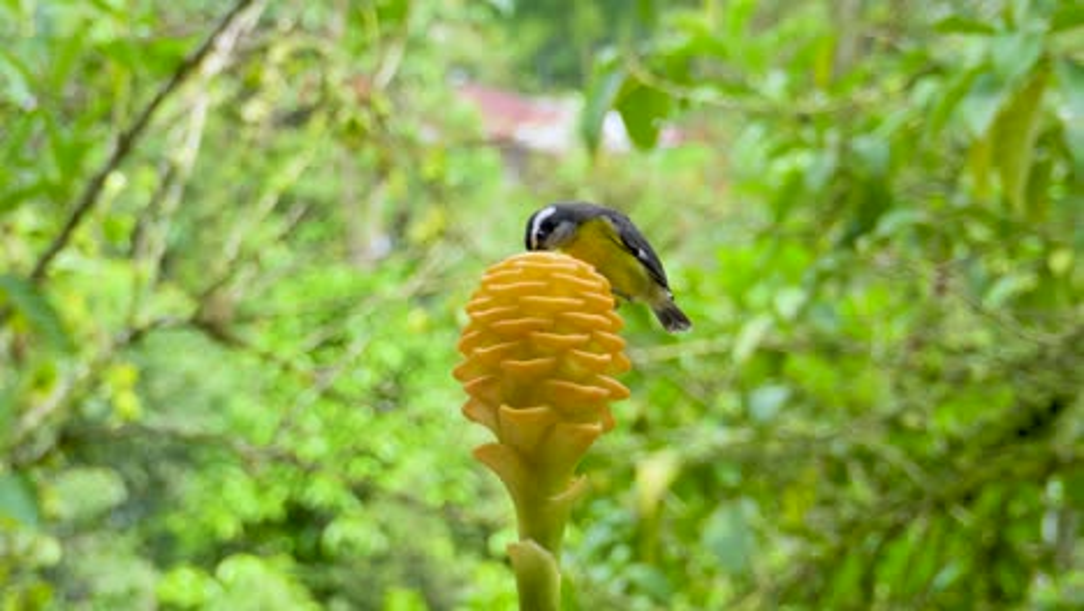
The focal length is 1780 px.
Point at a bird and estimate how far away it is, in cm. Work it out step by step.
Position in the image: (608, 253)
Edges: (545, 207), (691, 322)
Size in pixels = √((691 - 545)² + (322 - 207)²) = 186 px
True size ≈ 9.5 cm
Distance from the camera = focal length × true size / size in pixels = 1780 × 9.5 / 186 = 90.9 cm
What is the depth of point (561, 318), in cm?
69.3
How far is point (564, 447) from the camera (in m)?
0.697
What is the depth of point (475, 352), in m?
0.691
